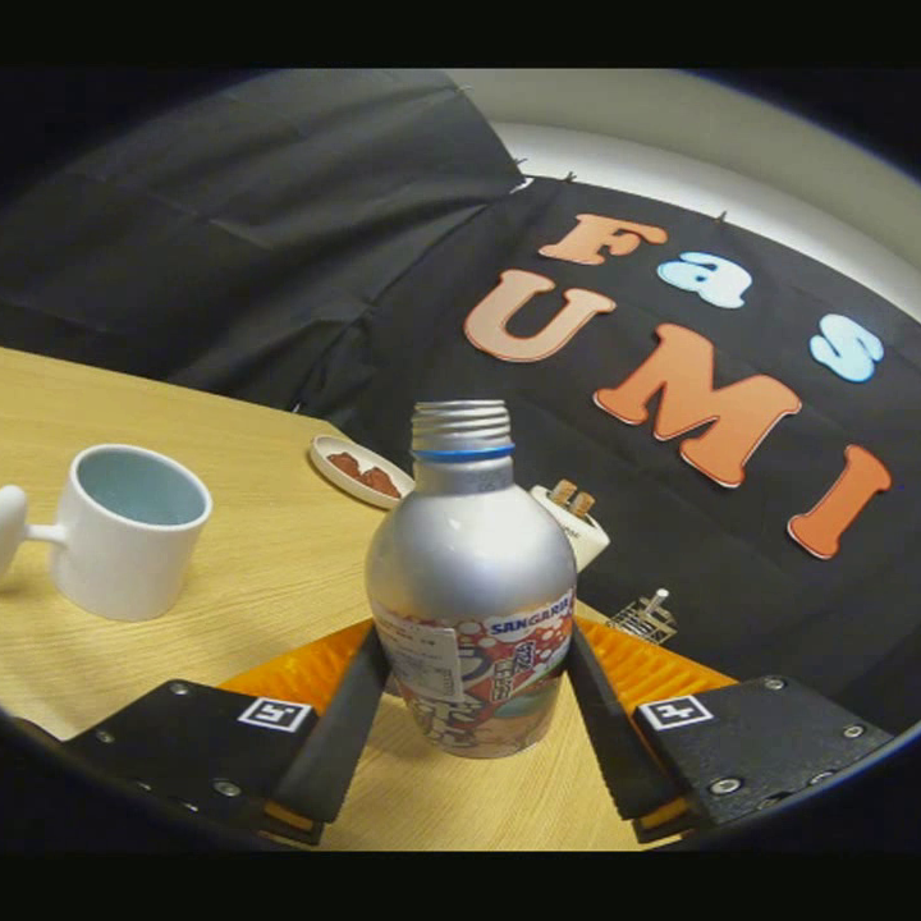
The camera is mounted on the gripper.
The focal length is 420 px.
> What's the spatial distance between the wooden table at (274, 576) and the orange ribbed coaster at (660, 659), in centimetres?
About 30.7 centimetres
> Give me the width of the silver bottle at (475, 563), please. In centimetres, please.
About 5.7 centimetres
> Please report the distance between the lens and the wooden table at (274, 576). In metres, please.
About 0.316 metres
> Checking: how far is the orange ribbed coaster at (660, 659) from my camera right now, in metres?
About 0.100 metres
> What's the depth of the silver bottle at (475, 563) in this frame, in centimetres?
About 9.8 centimetres
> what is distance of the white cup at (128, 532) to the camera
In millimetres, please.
About 137 millimetres
